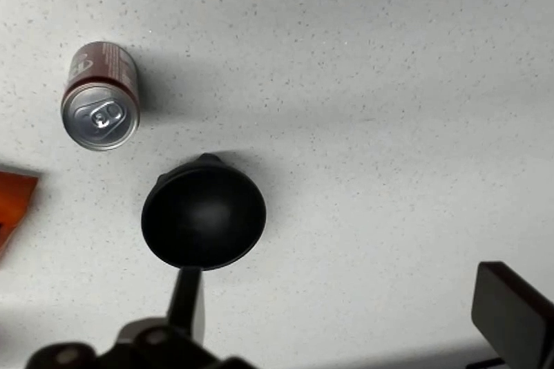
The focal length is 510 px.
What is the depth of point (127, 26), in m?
0.43
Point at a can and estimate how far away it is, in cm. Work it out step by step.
Position in the image: (99, 99)
Endpoints: (63, 96), (137, 96)
Size in pixels = 137 − 63 = 74 px
True size ≈ 5.0 cm
Depth = focal length × true size ÷ size in pixels = 510 × 5.0 ÷ 74 = 34.5 cm
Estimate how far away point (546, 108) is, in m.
0.55
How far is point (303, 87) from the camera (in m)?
0.49
